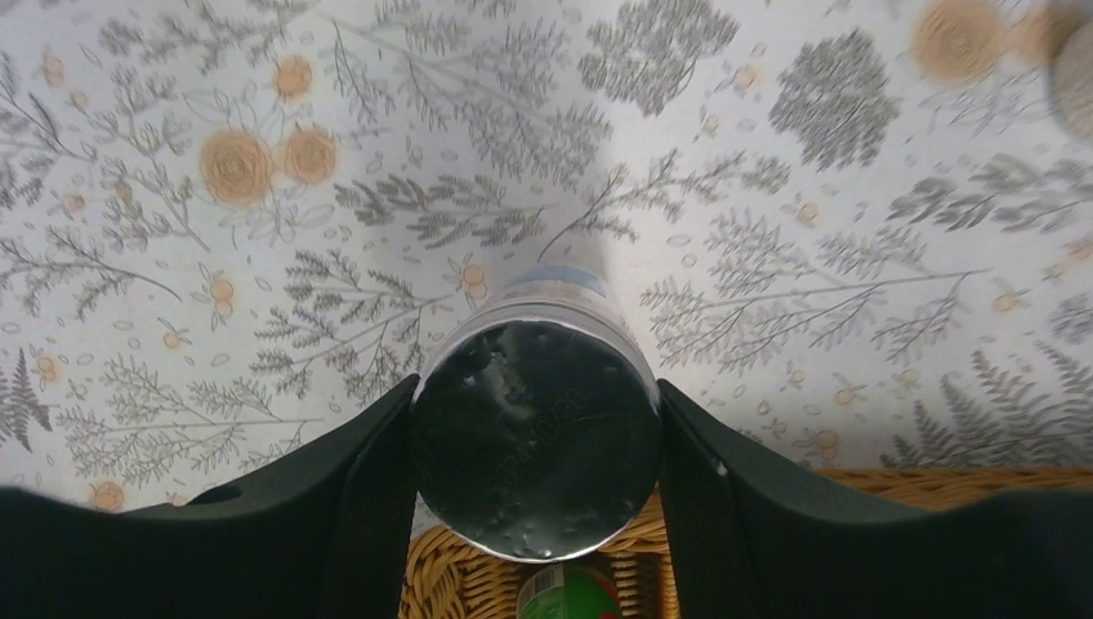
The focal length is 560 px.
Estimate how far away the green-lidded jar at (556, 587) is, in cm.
27.4
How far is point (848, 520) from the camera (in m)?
0.051
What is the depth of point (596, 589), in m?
0.264
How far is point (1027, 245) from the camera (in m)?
0.267
